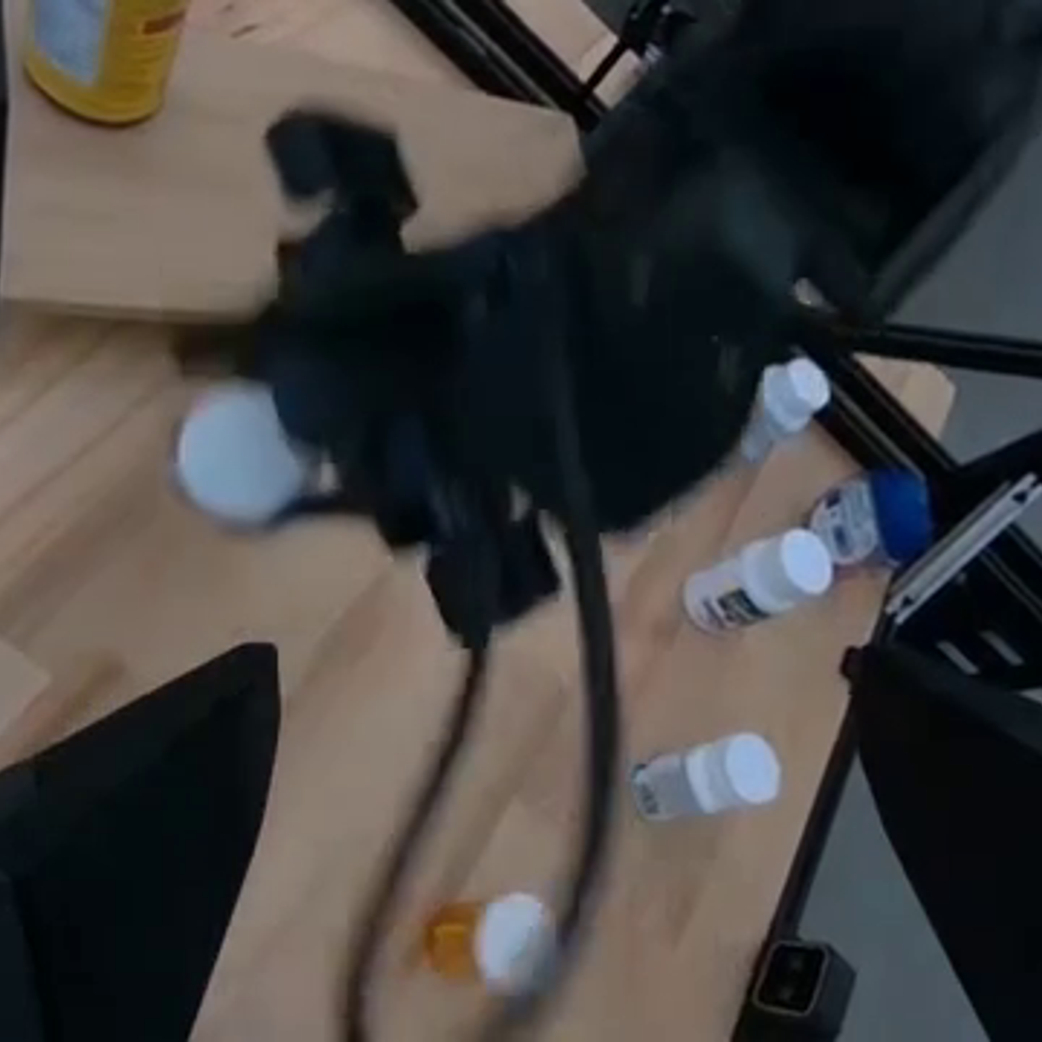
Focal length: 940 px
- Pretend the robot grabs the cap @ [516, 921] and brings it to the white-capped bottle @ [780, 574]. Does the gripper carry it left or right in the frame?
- Right
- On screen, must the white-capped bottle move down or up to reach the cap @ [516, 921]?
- Down
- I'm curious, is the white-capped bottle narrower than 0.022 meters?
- No
